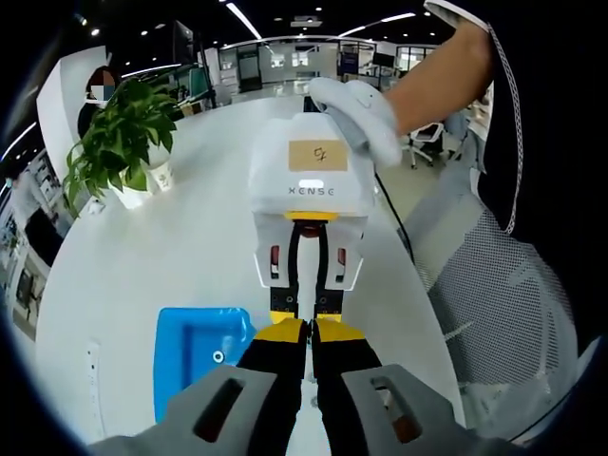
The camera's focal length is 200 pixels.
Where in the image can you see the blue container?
(194, 351)
